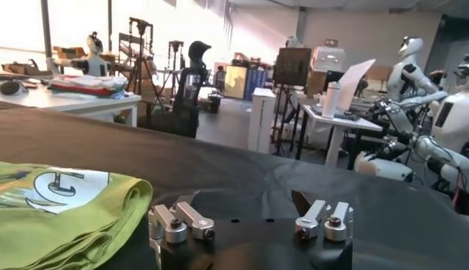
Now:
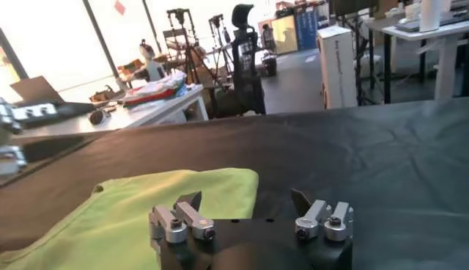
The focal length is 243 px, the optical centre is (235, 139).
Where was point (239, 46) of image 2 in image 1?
[191, 76]
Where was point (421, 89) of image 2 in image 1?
[324, 162]
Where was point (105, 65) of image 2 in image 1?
[39, 40]
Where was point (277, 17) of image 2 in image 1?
[232, 64]
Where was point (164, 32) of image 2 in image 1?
[120, 34]
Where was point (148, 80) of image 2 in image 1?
[85, 72]
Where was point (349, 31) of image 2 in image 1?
[275, 97]
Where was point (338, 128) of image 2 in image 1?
[232, 161]
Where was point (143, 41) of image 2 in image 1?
[95, 34]
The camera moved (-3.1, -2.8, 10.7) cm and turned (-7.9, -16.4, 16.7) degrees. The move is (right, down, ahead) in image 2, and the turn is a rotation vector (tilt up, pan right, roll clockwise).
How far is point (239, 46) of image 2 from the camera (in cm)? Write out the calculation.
Match in image 1: (191, 76)
Lens distortion: small
With the camera's turn undone = (191, 76) rotated by (7.9, 16.4, -16.7) degrees = (238, 47)
Shift in x = 238 - 239 = -1 px, too small to triangulate
Depth ~ 182.1 cm
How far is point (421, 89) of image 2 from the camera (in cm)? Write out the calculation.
Match in image 1: (324, 162)
Lens distortion: small
With the camera's turn undone = (324, 162) rotated by (7.9, 16.4, -16.7) degrees = (413, 87)
Shift in x = 413 - 421 = -8 px, too small to triangulate
Depth ~ 250.0 cm
